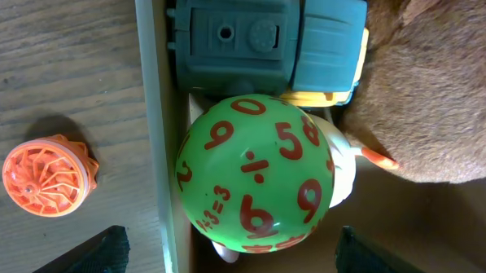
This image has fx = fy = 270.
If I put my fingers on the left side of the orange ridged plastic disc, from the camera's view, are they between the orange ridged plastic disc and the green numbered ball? no
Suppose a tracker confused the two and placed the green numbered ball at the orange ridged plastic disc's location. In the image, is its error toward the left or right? left
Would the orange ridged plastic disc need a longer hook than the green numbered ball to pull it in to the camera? yes
